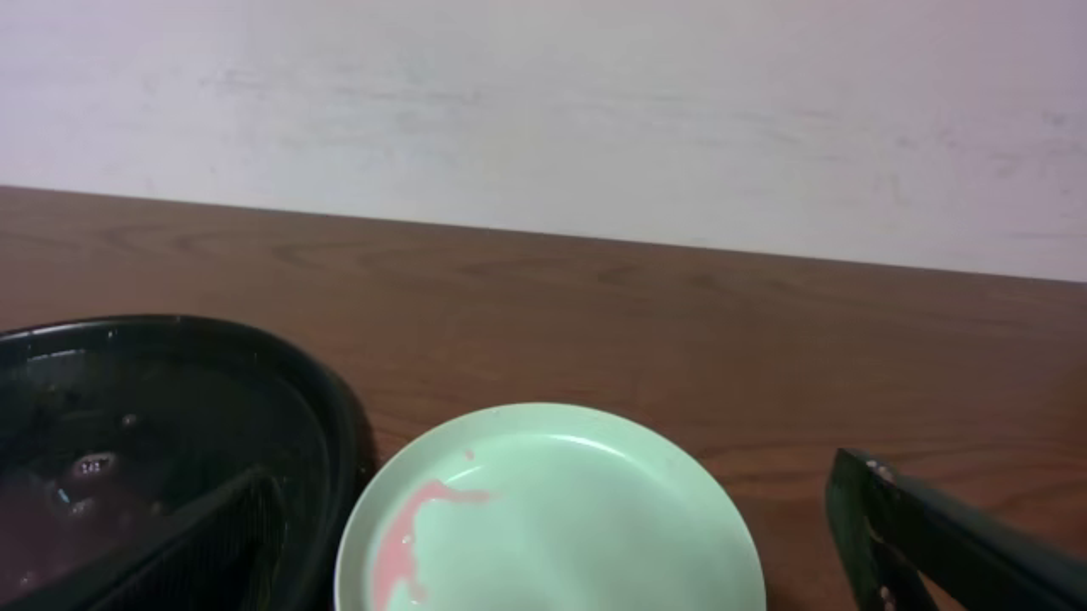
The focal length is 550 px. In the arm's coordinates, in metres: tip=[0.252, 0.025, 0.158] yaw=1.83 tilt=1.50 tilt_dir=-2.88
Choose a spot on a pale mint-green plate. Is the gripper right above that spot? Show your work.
Pale mint-green plate: at (540, 510)
Where the gripper would land: below the picture
Gap right in the picture ≈ 0.007 m
Gap up in the picture ≈ 0.135 m
Picture right, in the arm's axes = (cos(yaw), sin(yaw)) = (cos(1.83), sin(1.83)) = (-0.256, 0.967)
Picture up, in the arm's axes = (-sin(yaw), cos(yaw)) = (-0.967, -0.256)
Move = gap right × picture right + gap up × picture up = 0.007 × (-0.256, 0.967) + 0.135 × (-0.967, -0.256) = (-0.132, -0.028) m
Target = tip + move = (0.252, 0.025) + (-0.132, -0.028) = (0.120, -0.003) m
Distance to move = √((-0.132)² + (-0.028)²) = 0.135 m
Lined up (within 0.02 m)? 0.135 ≥ 0.02, so no
